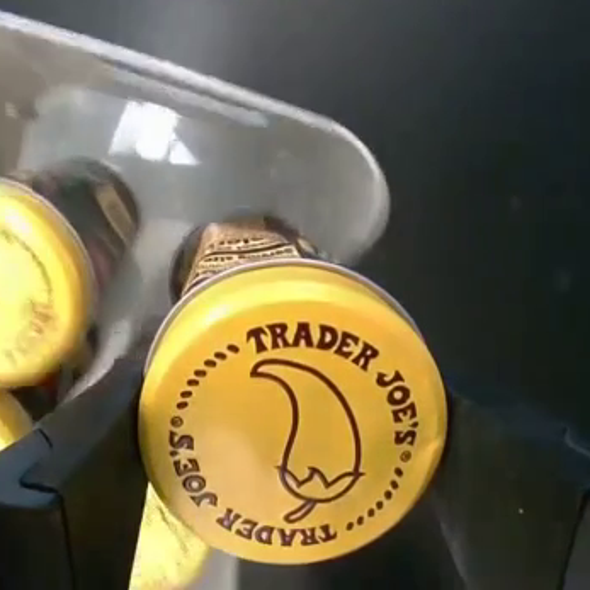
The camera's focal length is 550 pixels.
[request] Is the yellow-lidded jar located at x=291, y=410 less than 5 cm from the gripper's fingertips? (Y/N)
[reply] Y.
